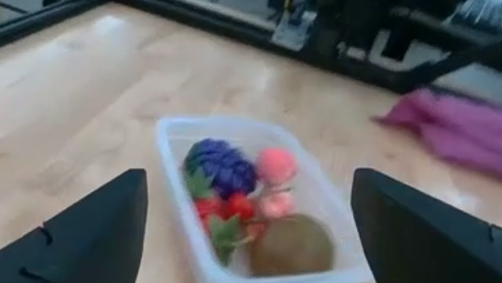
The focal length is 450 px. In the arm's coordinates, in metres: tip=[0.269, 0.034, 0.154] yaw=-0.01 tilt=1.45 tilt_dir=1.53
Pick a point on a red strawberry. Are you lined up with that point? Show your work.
Red strawberry: at (239, 207)
Spot straight below the gripper: below the picture
Gap right in the picture ≈ 0.041 m
Gap up in the picture ≈ 0.176 m
Picture right, in the arm's axes = (cos(yaw), sin(yaw)) = (cos(-0.01), sin(-0.01)) = (1.000, -0.010)
Picture up, in the arm's axes = (-sin(yaw), cos(yaw)) = (0.010, 1.000)
Move = gap right · picture right + gap up · picture up = 0.041 · (1.000, -0.010) + 0.176 · (0.010, 1.000) = (0.043, 0.176) m
New position = tip + move = (0.269, 0.034) + (0.043, 0.176) = (0.312, 0.210) m
Distance to move = √(0.043² + 0.176²) = 0.181 m
Lined up (within 0.02 m)? 0.181 ≥ 0.02, so no
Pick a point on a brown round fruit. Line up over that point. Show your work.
Brown round fruit: at (294, 249)
Spot straight below the gripper: below the picture
Gap right in the picture ≈ 0.068 m
Gap up in the picture ≈ 0.119 m
Picture right, in the arm's axes = (cos(yaw), sin(yaw)) = (cos(-0.01), sin(-0.01)) = (1.000, -0.010)
Picture up, in the arm's axes = (-sin(yaw), cos(yaw)) = (0.010, 1.000)
Move = gap right · picture right + gap up · picture up = 0.068 · (1.000, -0.010) + 0.119 · (0.010, 1.000) = (0.069, 0.118) m
New position = tip + move = (0.269, 0.034) + (0.069, 0.118) = (0.338, 0.152) m
Distance to move = √(0.069² + 0.118²) = 0.137 m
Lined up already (within 0.02 m)? 0.137 ≥ 0.02, so no
